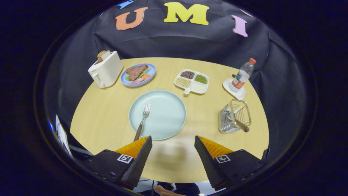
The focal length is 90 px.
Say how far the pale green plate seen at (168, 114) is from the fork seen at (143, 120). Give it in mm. 94 millimetres.
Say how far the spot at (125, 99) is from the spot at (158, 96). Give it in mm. 158 millimetres.
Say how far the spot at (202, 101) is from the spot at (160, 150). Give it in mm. 271 millimetres.
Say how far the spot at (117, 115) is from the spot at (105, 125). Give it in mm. 85 millimetres.
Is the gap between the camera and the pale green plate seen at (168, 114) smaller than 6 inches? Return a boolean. False
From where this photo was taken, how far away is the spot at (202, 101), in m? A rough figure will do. 0.35 metres.
